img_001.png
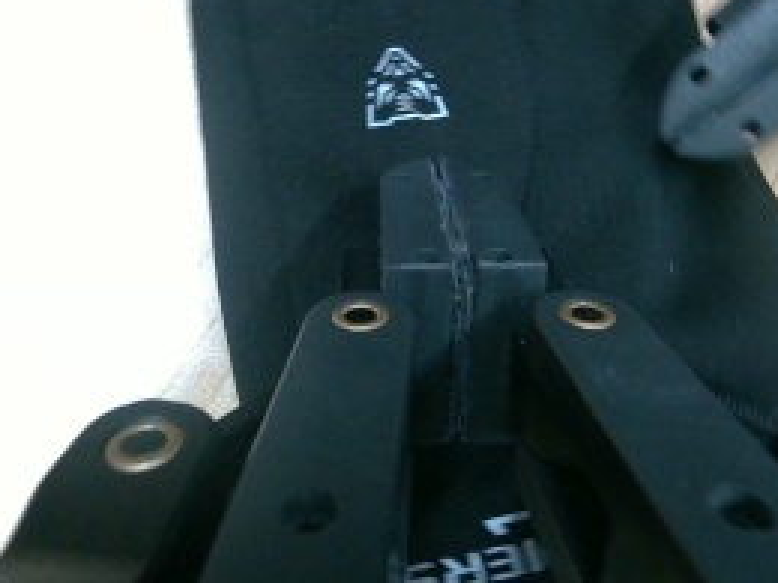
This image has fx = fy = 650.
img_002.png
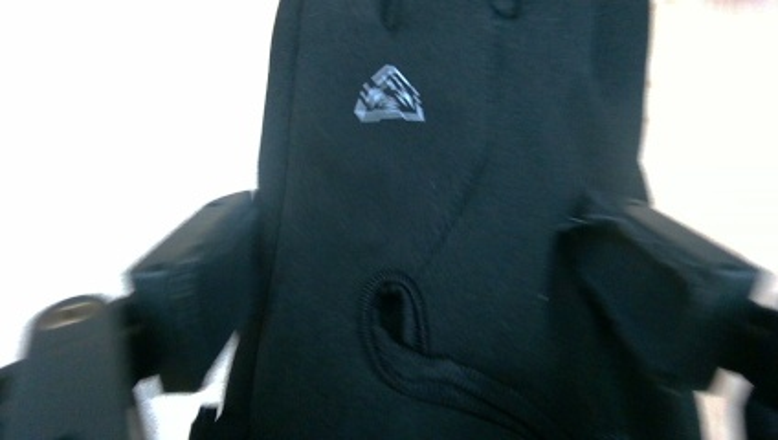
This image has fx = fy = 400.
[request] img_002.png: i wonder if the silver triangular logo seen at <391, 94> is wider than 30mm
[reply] no
